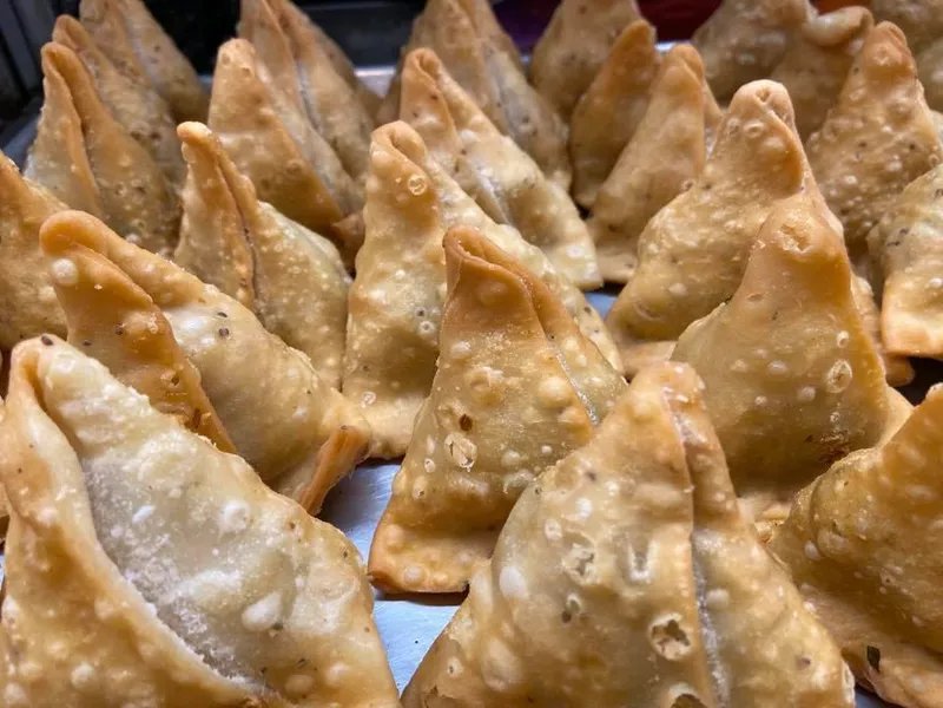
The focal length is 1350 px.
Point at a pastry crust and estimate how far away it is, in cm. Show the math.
Location: (486, 418)
Edges: (422, 591), (539, 280)
Span in pixels = sqrt((539 - 422)^2 + (591 - 280)^2) = 332 px
Actual span ≈ 7.8 cm
Distance = focal length * actual span / span in pixels = 1350 * 7.8 / 332 = 31.7 cm
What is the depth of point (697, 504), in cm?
26.4
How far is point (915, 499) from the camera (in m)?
0.286
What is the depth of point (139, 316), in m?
0.310
